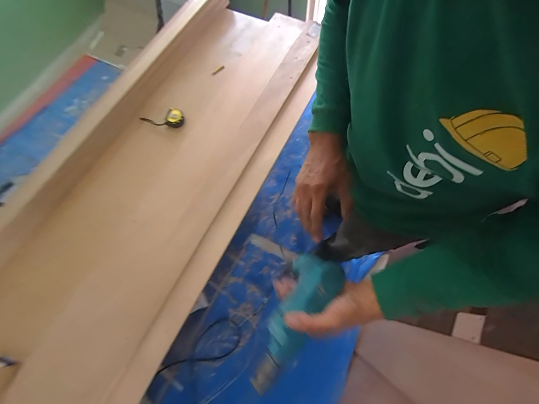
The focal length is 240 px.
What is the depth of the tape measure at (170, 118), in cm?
98.6
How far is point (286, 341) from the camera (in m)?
0.396
